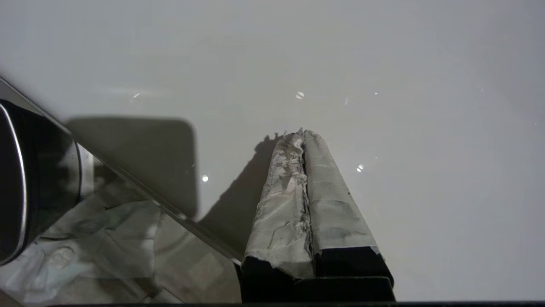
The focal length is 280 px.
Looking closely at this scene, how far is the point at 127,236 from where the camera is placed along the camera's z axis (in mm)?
577

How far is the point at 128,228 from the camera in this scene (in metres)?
0.574

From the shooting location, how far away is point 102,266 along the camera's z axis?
0.561 meters

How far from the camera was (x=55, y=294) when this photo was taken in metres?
0.531

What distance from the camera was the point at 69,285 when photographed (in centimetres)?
54.2

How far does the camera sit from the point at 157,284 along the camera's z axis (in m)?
0.582
